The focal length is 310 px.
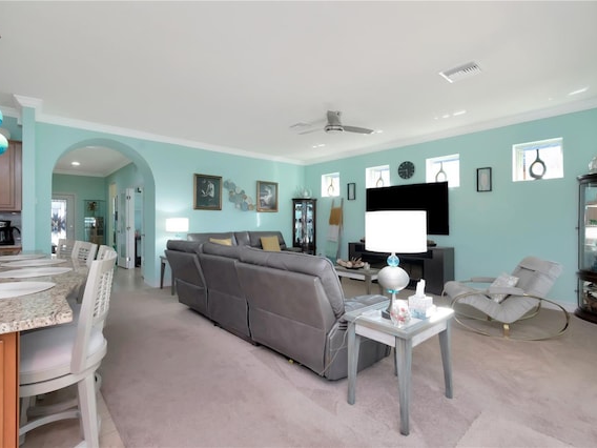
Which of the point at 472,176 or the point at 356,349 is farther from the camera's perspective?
the point at 472,176

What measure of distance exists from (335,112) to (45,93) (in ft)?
11.9

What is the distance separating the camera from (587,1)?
2.24m

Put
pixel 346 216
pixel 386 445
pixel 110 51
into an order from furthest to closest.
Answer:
pixel 346 216
pixel 110 51
pixel 386 445

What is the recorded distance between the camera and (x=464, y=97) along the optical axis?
154 inches

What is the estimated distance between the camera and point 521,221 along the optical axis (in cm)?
455

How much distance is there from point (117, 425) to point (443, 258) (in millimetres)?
4657

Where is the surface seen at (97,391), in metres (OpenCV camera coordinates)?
(-1.36, 1.13, 2.05)

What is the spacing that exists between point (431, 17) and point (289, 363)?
293 centimetres

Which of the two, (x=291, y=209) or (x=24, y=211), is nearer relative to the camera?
(x=24, y=211)

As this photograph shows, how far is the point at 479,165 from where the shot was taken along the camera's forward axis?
4.97 metres

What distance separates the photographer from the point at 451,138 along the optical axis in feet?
17.4

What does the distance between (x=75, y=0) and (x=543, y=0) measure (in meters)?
3.30

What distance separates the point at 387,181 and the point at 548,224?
2735mm

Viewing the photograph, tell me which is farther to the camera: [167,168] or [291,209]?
[291,209]

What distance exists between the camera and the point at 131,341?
9.74 feet

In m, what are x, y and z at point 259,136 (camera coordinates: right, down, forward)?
(-0.72, -1.59, 5.59)

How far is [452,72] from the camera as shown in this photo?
3.23 metres

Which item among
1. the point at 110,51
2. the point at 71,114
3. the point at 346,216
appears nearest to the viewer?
the point at 110,51

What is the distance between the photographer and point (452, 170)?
544 centimetres

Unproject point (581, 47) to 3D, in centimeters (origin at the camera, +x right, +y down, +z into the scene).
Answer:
(250, -156, 283)

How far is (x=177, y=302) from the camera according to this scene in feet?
14.6

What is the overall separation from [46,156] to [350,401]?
505 centimetres
